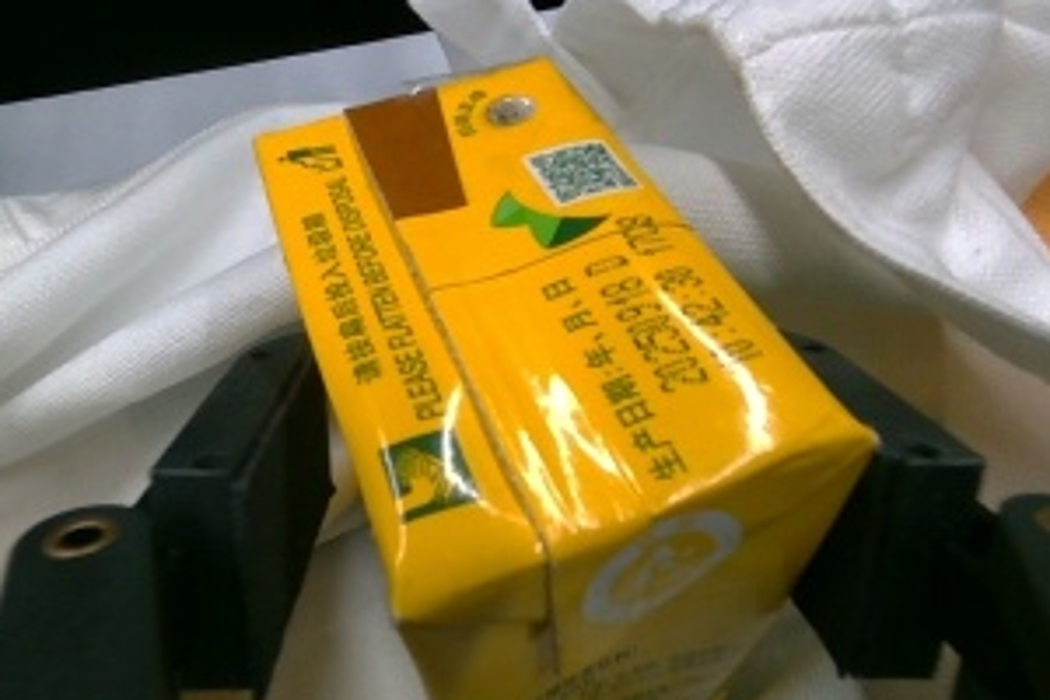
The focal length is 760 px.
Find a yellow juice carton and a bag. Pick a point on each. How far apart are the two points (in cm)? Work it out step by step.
Yellow juice carton: at (610, 453), depth ≈ 6.0 cm
Bag: at (904, 113), depth ≈ 9.6 cm
Gap in the image plane ≈ 5.8 cm
Depth gap = 9.6 - 6.0 = 3.6 cm
Distance = sqrt(gap in the image plane^2 + depth gap^2) = sqrt(5.8^2 + 3.6^2) = 6.8 cm
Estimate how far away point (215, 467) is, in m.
0.068
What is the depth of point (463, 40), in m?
0.200
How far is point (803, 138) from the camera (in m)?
0.091
